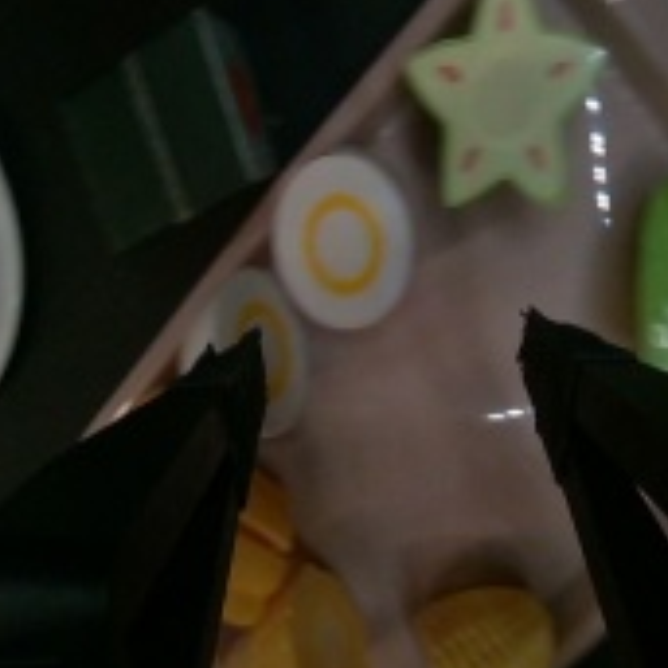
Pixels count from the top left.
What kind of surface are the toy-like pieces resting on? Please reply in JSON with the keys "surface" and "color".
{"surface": "shiny tray", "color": "pinkish"}
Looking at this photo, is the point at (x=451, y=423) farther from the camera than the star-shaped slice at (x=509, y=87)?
Yes
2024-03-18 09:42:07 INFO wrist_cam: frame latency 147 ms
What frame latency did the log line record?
147 ms
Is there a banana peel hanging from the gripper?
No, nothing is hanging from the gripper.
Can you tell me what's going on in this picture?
Two dark gripper fingers reach over a pinkish tray holding a pale green star shape, two white ovals with yellow rings, and some yellow-orange pieces, with a dark green box-like object lying outside it.
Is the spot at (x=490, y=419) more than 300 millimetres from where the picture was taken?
No
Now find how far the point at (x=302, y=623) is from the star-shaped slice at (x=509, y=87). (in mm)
My estimate is 136 millimetres.
